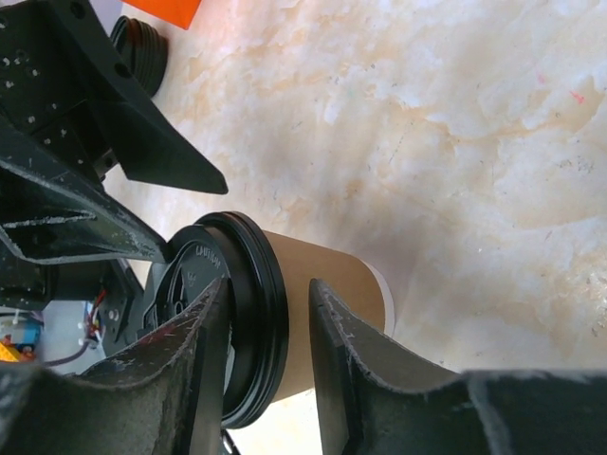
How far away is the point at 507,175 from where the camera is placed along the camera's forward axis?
0.593ft

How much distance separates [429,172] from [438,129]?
21 millimetres

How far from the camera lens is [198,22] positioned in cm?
42.1

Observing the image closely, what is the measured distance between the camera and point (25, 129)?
189 mm

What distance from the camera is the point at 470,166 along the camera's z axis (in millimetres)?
193

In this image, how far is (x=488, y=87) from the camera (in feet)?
0.627

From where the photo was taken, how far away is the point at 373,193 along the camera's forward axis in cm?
23.3

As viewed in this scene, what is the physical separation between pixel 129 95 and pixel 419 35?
0.155m

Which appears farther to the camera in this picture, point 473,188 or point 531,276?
point 473,188

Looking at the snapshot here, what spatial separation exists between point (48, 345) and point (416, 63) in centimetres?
78.5

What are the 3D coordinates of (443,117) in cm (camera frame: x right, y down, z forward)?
(6.9, -5.5, 20.6)

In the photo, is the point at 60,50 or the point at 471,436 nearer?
the point at 471,436

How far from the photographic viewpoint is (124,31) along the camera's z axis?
461 millimetres

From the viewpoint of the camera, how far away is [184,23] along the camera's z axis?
432 mm

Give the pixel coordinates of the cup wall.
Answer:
(336, 280)

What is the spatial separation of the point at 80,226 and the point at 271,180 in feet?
0.475

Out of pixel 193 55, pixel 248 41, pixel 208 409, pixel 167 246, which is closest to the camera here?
pixel 208 409

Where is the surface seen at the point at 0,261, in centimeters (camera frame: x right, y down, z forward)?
(-32.6, 3.6, 42.0)
